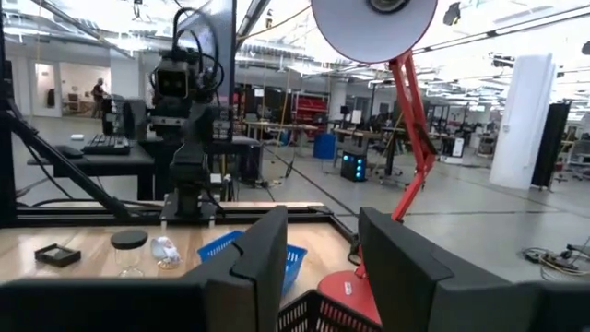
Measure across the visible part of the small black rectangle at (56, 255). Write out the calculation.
Real size ≈ 7.0 cm
Edge pixels: (39, 250), (77, 261)
Size in pixels = √((77 − 39)² + (261 − 250)²) = 40 px
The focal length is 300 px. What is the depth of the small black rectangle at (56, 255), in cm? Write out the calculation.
Depth = focal length × real size / size in pixels = 300 × 7.0 / 40 = 52.5 cm
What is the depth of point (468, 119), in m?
5.633
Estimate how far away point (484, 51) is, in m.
5.117
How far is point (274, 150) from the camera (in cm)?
576.5
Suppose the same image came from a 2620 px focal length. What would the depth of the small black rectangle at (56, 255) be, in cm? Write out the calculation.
Depth = focal length × real size / size in pixels = 2620 × 7.0 / 40 = 458.5 cm
